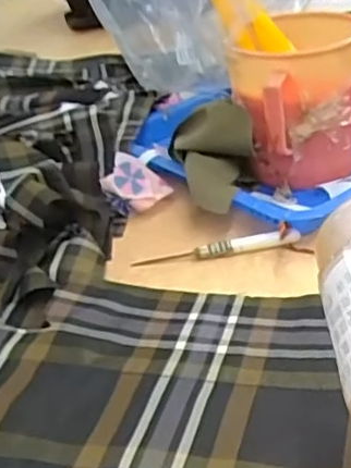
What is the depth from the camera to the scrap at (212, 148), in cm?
54.1
